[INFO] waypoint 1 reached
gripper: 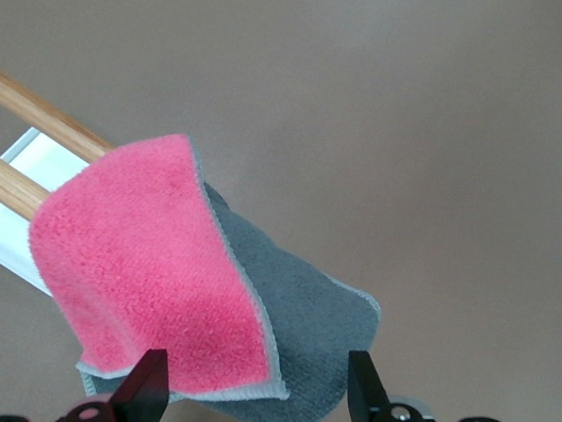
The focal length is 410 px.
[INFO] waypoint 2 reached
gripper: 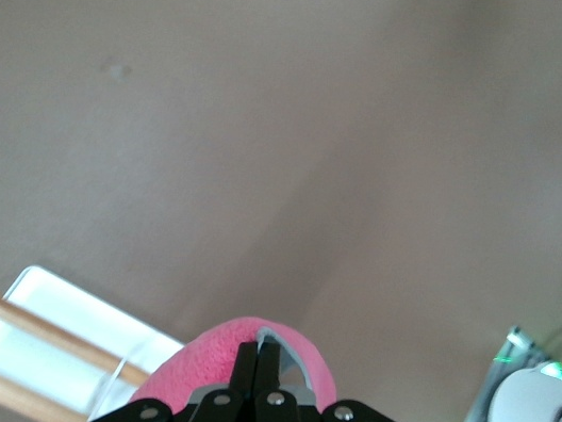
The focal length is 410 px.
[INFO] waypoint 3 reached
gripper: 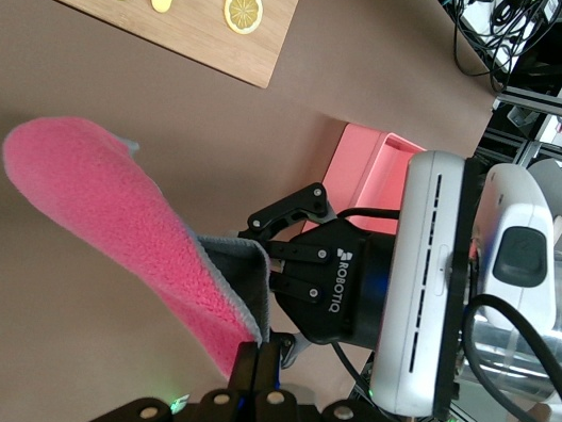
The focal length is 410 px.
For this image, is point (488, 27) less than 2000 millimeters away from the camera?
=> yes
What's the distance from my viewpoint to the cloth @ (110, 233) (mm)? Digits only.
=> 171
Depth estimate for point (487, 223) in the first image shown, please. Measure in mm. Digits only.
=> 371
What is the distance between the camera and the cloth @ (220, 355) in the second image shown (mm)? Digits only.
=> 156
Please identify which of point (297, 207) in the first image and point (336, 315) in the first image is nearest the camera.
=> point (336, 315) in the first image
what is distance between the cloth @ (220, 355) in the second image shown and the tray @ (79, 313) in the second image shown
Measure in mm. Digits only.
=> 318
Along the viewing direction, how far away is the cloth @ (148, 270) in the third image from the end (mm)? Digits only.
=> 161
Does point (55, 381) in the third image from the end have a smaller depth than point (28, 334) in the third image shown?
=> yes
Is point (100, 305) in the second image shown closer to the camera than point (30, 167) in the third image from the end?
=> no
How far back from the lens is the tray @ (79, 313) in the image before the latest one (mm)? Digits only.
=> 414
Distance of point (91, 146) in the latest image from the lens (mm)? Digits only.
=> 183
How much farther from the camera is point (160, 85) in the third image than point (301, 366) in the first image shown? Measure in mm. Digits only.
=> 367
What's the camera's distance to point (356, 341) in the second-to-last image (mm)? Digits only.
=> 523
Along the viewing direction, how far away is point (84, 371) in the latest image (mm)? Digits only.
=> 647
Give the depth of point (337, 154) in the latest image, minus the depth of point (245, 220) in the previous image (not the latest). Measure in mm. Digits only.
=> 319
